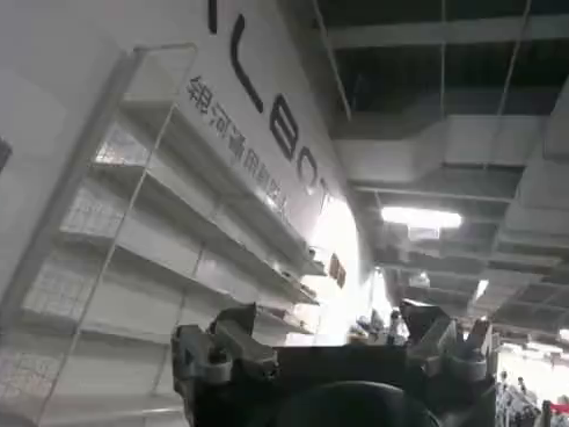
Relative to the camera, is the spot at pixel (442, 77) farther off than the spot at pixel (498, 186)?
No
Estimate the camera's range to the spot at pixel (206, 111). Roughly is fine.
About 258 centimeters
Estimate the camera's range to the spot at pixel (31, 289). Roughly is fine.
About 149 centimeters
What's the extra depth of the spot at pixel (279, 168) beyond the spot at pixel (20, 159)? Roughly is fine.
About 213 centimeters
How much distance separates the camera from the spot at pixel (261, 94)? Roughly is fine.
About 322 centimeters
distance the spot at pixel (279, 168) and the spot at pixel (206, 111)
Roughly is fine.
About 120 centimeters
